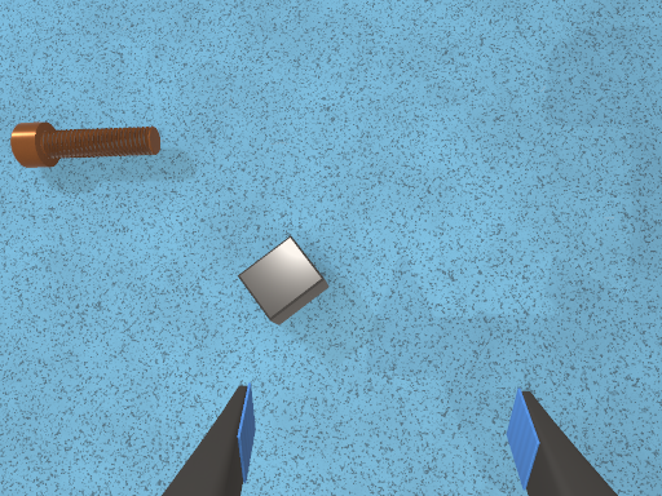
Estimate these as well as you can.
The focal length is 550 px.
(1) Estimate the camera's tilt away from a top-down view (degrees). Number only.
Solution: 14
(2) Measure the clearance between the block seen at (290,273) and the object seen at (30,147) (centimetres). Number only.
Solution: 11.0
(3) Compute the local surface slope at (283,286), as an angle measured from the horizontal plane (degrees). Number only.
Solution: 0
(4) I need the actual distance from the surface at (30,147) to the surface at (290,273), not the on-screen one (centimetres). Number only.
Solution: 19.9
